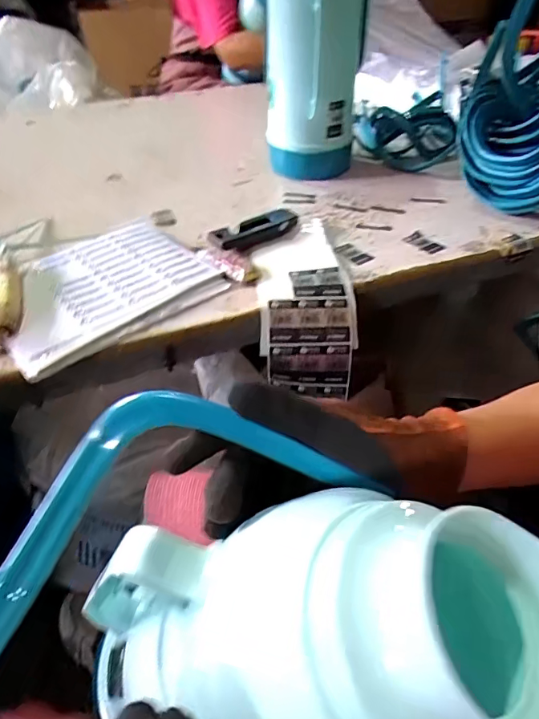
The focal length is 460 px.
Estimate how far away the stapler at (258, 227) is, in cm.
66.3
